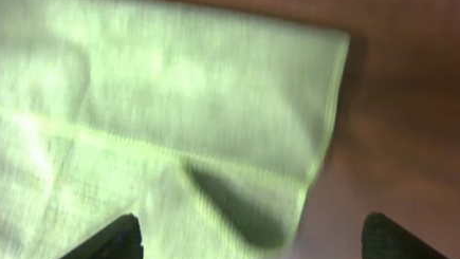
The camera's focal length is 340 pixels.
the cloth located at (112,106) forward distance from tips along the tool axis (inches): 5
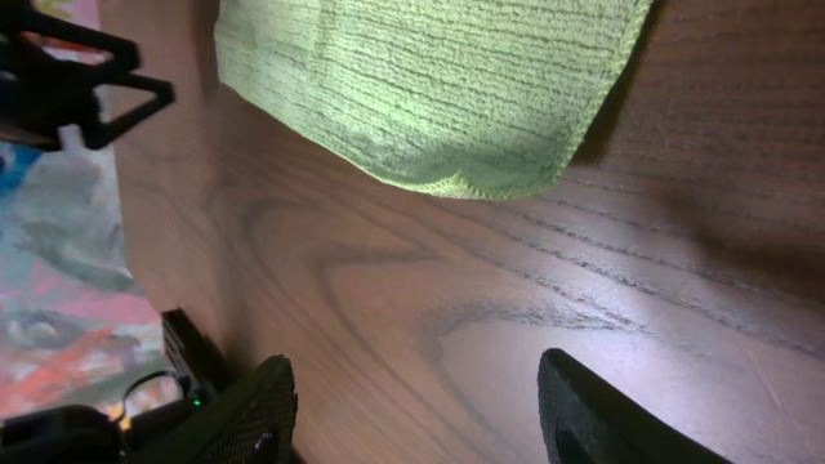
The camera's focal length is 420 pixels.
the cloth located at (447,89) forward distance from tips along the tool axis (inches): 4
